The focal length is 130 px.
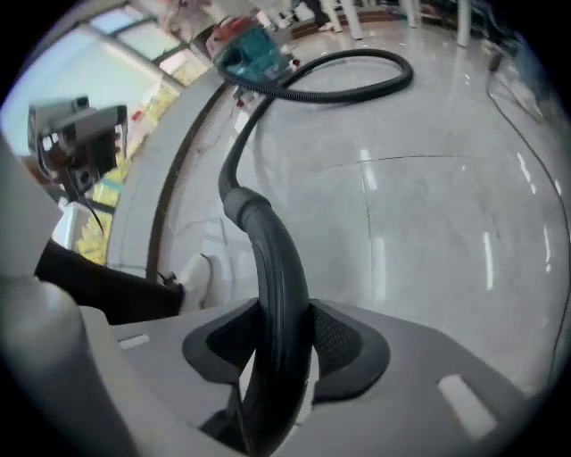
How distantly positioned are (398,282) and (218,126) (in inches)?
45.46

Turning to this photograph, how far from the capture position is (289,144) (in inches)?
13.46

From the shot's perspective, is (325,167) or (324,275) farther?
(325,167)

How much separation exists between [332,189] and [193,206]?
62.3 cm

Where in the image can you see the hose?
[272,254]

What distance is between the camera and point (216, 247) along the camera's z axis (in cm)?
40.3

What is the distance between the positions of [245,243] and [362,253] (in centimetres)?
27.0

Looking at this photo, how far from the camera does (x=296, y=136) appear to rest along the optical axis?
0.337 m

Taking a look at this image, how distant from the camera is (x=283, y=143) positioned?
356mm

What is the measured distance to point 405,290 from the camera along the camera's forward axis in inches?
6.43

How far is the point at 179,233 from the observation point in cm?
59.9

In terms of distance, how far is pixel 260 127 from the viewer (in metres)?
0.442

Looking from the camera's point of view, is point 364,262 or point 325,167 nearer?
point 364,262

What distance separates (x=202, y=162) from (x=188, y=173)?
20.8cm

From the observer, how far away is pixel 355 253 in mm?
216

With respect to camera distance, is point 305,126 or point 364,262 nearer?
point 364,262

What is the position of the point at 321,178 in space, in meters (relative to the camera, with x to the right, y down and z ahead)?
(0.077, -0.118, 0.274)

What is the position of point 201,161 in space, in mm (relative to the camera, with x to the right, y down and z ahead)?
(-506, -429, 675)
